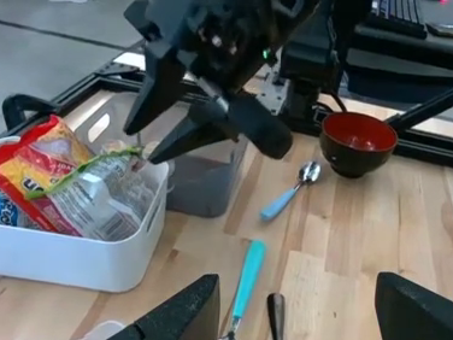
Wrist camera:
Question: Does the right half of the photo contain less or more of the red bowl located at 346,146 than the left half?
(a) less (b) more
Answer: b

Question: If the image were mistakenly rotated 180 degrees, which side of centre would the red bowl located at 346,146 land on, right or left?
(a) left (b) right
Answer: a

